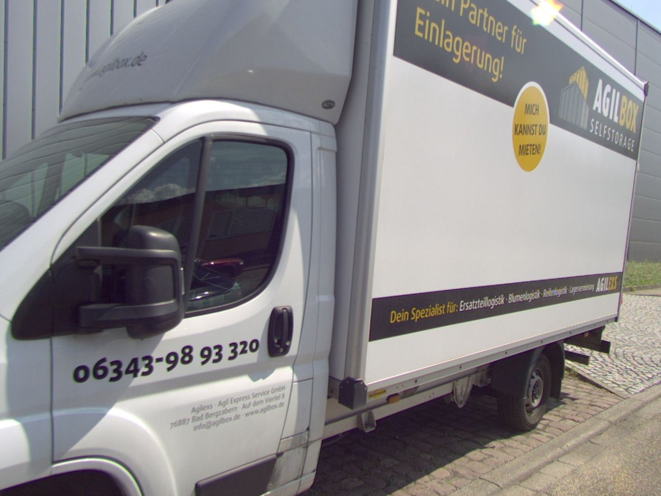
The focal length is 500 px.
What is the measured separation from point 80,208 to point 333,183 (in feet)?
4.35

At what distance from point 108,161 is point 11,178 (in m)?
1.74

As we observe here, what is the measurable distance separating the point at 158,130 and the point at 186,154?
139 mm

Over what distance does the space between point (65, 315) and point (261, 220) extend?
1847 mm

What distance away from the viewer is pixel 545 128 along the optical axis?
140 inches

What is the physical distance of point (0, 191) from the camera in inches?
116

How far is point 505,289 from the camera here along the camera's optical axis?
3.49 m

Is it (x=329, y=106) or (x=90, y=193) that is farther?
(x=329, y=106)

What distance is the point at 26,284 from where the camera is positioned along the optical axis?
156cm

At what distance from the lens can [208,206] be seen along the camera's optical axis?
1.99 metres

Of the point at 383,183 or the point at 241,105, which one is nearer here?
the point at 241,105

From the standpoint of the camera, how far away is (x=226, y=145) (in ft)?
6.64

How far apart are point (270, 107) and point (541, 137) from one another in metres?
2.31

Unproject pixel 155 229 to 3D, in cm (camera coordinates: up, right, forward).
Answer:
(6, -61, 174)

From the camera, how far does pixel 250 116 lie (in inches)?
82.2

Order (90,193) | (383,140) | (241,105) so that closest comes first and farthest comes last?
(90,193)
(241,105)
(383,140)

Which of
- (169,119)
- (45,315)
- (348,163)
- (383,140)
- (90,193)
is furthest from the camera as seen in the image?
(45,315)

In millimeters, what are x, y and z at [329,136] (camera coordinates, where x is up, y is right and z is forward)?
(527, -6, 2462)

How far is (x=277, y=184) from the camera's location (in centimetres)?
205

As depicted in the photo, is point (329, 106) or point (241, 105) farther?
point (329, 106)

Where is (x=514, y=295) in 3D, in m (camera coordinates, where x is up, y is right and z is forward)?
(-0.32, 1.28, 3.56)

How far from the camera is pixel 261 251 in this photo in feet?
7.01

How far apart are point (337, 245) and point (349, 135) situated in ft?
1.81
